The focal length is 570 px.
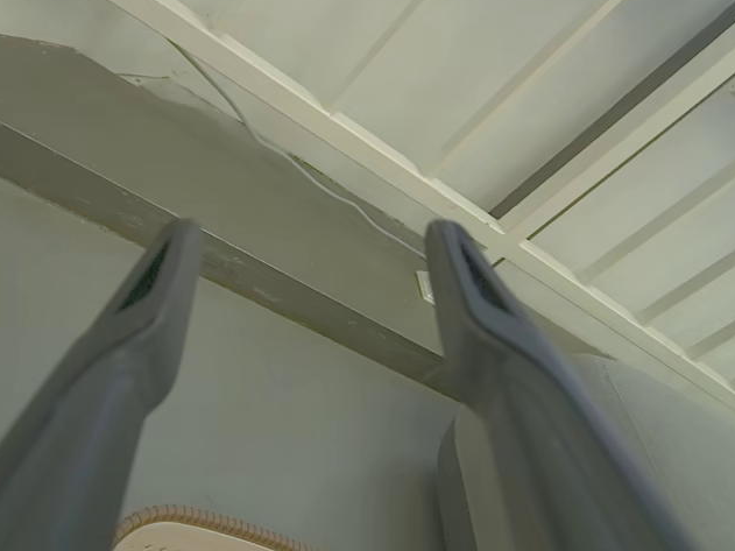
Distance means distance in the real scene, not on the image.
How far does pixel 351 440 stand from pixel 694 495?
394mm

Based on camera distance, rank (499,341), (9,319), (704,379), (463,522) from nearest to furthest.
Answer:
(499,341)
(9,319)
(463,522)
(704,379)

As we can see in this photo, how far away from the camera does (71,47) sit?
778 mm

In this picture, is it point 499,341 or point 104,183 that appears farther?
point 104,183

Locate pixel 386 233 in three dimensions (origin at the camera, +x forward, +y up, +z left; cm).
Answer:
(109.9, 8.2, -3.4)

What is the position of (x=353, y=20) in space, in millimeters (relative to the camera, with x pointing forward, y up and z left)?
(943, 441, 22)

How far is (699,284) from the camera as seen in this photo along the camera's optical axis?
112.3 centimetres

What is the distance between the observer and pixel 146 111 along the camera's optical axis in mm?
813

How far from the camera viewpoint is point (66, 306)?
0.612 m

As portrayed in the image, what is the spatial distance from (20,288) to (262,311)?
0.341 meters

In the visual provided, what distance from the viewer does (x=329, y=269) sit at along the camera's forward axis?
0.892 metres

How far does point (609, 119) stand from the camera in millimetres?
1130

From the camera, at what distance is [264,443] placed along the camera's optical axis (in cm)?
70.2

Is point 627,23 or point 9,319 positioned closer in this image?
point 9,319

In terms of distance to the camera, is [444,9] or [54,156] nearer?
[54,156]

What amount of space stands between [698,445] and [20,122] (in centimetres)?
85.1

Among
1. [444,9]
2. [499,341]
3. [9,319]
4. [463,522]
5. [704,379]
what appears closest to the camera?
[499,341]

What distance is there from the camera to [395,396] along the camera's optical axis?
36.84 inches

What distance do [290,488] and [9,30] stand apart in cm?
70.9

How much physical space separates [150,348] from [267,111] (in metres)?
0.955

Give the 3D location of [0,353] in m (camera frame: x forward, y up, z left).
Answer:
(0.529, -0.080, 0.363)

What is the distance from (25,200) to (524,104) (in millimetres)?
883

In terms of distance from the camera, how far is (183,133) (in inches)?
33.42
